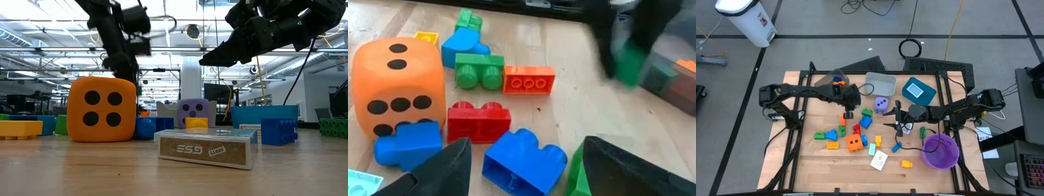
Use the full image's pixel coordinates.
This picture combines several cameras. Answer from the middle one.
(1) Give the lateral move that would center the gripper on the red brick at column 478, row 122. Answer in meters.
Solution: Should be 0.031 m left.
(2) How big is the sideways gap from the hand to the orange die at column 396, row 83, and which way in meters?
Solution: For the orange die at column 396, row 83: 0.097 m left.
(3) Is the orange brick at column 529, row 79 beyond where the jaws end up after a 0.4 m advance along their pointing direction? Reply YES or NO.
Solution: NO.
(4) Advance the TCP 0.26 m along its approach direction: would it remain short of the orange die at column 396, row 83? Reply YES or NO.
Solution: NO.
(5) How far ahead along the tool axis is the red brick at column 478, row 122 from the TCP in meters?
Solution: Approximately 0.163 m.
